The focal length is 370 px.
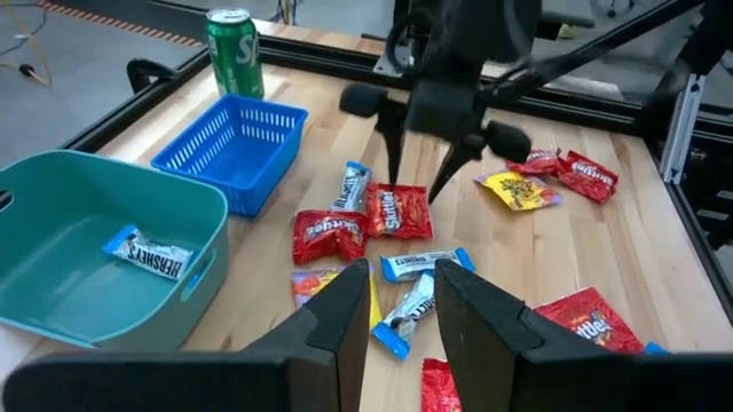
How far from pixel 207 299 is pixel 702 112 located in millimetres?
768

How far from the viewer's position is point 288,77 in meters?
0.621

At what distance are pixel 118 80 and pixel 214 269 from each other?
2419 millimetres

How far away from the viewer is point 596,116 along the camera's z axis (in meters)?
0.577

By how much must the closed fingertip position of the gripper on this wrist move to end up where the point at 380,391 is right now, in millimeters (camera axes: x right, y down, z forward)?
(-1, 123, 179)

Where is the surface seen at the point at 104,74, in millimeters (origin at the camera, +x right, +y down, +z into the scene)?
(-1581, -804, 2189)

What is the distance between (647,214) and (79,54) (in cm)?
306.0

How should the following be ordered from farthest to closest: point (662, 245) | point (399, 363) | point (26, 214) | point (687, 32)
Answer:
point (687, 32), point (662, 245), point (26, 214), point (399, 363)

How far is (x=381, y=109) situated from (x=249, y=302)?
220 millimetres

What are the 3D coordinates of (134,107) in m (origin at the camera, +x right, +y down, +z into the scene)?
(-0.319, -0.139, 0.498)

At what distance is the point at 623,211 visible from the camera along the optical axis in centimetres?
45.5

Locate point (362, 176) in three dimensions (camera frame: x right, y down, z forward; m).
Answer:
(-0.009, -0.039, 0.438)

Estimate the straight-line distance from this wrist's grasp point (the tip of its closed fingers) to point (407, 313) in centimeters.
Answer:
21.7

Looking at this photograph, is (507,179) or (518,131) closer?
(518,131)

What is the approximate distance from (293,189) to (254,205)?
0.065 m

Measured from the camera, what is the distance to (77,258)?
345mm

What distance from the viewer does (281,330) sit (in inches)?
2.56

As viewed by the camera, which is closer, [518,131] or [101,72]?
[518,131]

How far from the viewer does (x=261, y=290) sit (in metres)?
0.342

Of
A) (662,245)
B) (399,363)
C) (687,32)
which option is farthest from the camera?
(687,32)

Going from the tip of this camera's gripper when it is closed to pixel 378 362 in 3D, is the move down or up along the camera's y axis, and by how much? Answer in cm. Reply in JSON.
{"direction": "down", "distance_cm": 10.6}

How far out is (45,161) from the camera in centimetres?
33.2

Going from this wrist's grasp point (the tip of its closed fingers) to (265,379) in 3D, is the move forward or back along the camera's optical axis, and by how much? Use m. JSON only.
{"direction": "back", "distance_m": 0.074}

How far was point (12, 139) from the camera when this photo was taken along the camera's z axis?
172.4cm

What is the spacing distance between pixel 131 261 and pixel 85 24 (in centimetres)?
323.8

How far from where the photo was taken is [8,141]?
1710 millimetres

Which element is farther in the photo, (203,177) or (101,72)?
(101,72)
